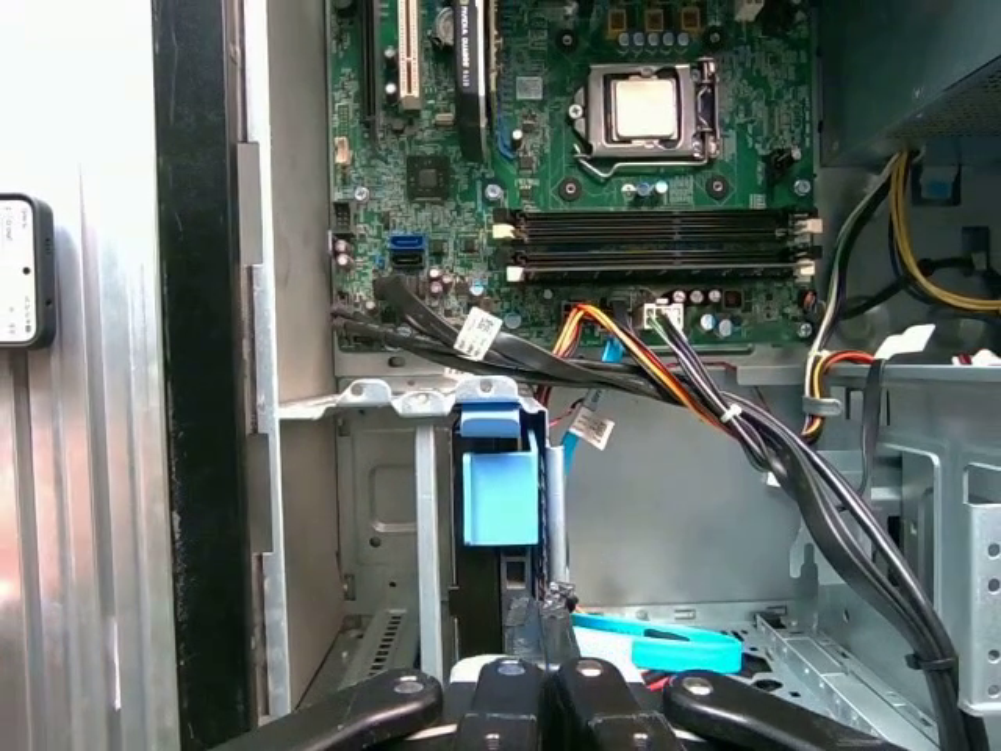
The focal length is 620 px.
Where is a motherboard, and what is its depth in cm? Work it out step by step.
Pixel: (540, 157)
Edges: (332, 175), (812, 175)
Apparent span = 812 − 332 = 480 px
Physical span ≈ 24.4 cm
Distance = focal length × physical span / apparent span = 620 × 24.4 / 480 = 31.5 cm
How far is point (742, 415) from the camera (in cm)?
26.3
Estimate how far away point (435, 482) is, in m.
0.179
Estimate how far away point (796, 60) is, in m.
0.312
